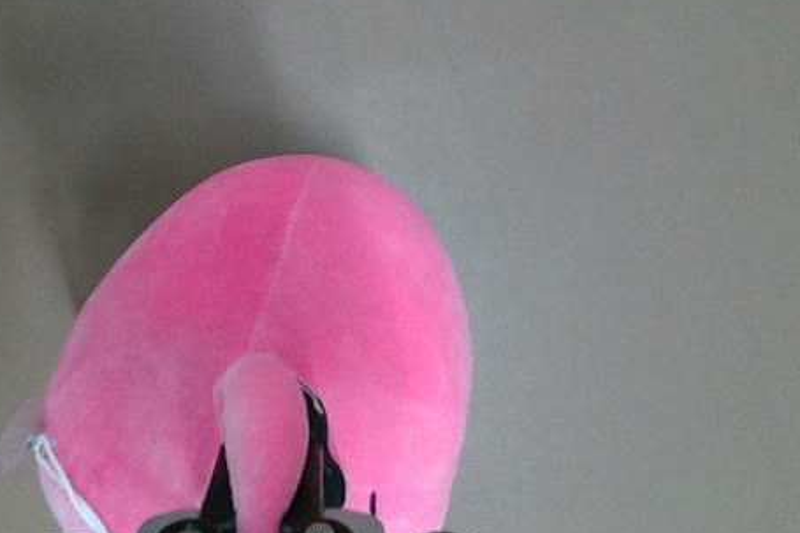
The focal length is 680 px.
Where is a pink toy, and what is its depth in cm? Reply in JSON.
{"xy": [289, 273], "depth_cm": 20.1}
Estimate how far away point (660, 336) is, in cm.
37.1
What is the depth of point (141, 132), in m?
0.355
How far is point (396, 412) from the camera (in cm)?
19.6
